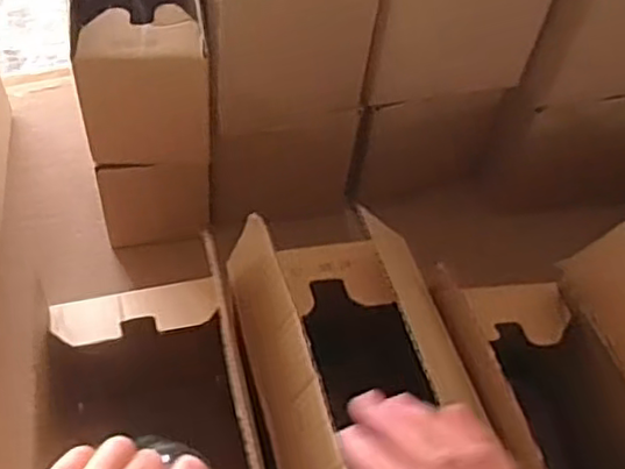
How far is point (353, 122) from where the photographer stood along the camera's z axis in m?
0.677

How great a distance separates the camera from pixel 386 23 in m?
0.586

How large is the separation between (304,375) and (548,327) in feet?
0.676

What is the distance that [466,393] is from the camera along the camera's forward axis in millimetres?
492

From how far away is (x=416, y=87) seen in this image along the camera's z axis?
0.656 metres

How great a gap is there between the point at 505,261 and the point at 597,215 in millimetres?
110

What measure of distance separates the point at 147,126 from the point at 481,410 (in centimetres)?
32.5

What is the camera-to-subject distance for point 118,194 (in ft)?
2.192

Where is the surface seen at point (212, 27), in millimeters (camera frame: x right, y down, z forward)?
(-74, -153, 531)

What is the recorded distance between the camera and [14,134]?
81.7 cm

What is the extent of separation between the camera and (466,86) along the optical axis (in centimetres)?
68.2

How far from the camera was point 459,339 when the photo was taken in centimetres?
52.8

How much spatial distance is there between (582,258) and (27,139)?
1.876 ft

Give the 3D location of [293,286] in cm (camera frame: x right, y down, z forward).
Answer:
(-1.6, 3.6, 54.2)

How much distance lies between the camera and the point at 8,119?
81.6cm

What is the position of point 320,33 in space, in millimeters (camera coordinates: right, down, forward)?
(4, -165, 606)

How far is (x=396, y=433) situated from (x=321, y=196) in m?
0.400
